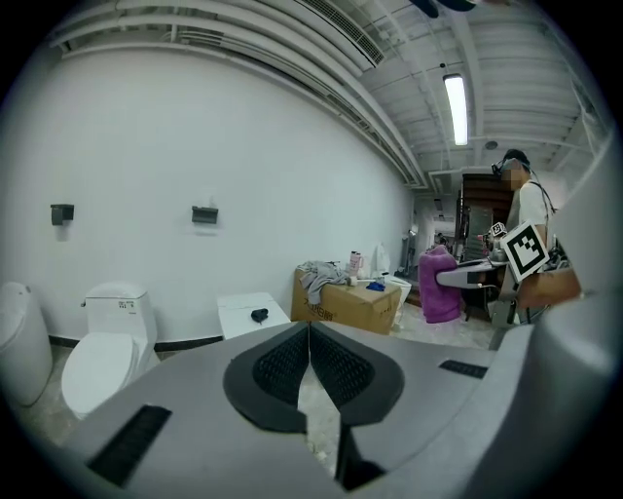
How far off is the spot at pixel x=228, y=319 from whoever took this picture (centimeters)? Roughly is fine.
Answer: 73 cm
Estimate the true distance between the spot at pixel x=404, y=217 and the spot at pixel x=228, y=319. (in centimeters) Roughly is fine.
Answer: 390 cm
nearer the camera? the spot at pixel x=369, y=179 or the spot at pixel x=404, y=217
Answer: The spot at pixel x=369, y=179
In terms of distance to the camera, which is greater: the spot at pixel x=201, y=210 or the spot at pixel x=421, y=146?
Answer: The spot at pixel x=421, y=146
Which is nearer to the camera, would you say: the spot at pixel x=352, y=271 or the spot at pixel x=395, y=206?
Answer: The spot at pixel x=352, y=271
Distance from the spot at pixel x=395, y=206 to the spot at pixel x=421, y=146 (centimeters)? Roughly is fine.
Answer: 129 cm
